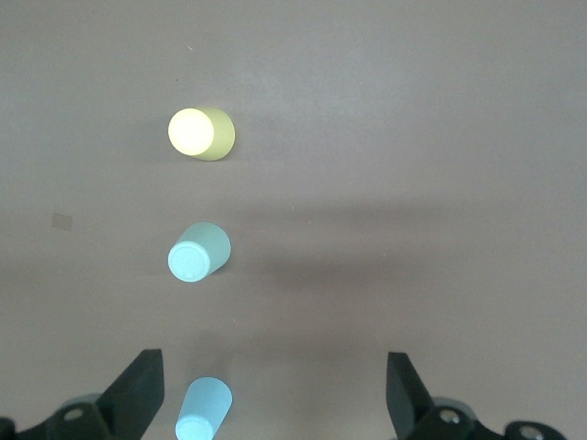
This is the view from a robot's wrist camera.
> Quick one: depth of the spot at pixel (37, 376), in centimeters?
64.1 cm.
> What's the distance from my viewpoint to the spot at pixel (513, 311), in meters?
0.574 m.
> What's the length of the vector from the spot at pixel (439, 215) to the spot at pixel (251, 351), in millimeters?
360 mm.
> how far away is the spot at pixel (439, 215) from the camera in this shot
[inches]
21.8 in.
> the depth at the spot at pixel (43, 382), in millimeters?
643 mm.
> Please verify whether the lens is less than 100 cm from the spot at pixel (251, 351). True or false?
True.
